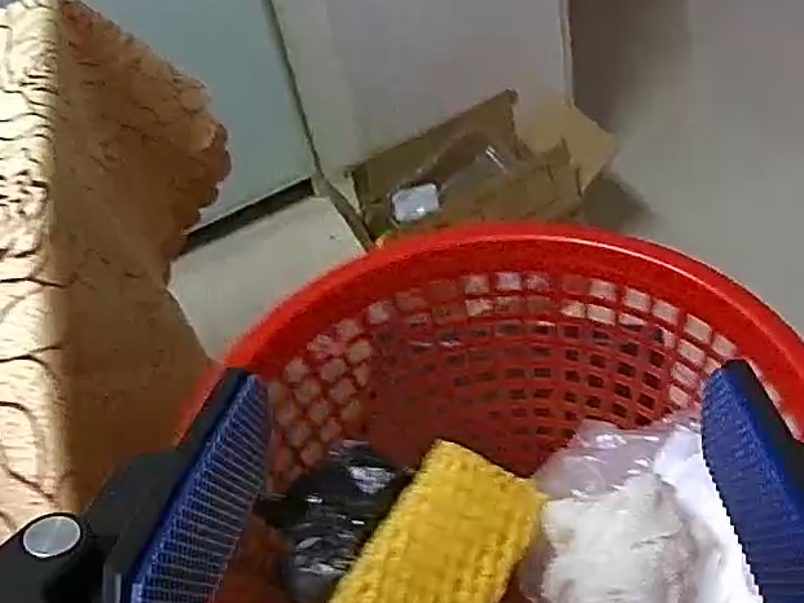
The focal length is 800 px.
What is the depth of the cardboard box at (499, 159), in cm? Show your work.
Real span ~ 33.9 cm
Edges: (349, 178), (614, 145)
Span in pixels = sqrt((614 - 349)**2 + (178 - 145)**2) = 267 px
Distance from the camera = focal length * real span / span in pixels = 800 * 33.9 / 267 = 101.6 cm
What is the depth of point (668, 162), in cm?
131.7
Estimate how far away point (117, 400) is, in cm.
29.4
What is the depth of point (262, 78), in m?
1.167
